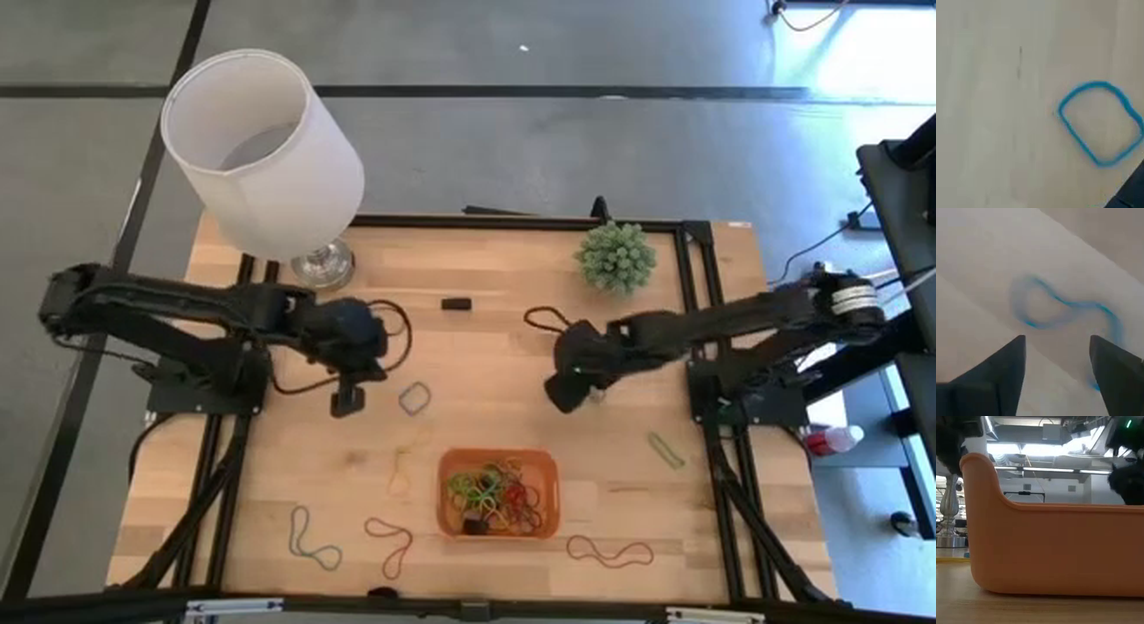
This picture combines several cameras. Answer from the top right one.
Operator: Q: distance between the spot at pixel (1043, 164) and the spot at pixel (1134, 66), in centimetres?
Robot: around 9.6 cm
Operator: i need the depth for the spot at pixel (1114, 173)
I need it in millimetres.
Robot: around 239 mm
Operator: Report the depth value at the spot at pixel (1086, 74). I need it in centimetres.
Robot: around 25.7 cm
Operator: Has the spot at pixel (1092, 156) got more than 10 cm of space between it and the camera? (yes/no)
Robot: yes
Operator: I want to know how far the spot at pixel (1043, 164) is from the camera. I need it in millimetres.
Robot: around 244 mm
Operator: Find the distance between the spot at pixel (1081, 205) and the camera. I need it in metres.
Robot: around 0.236 m
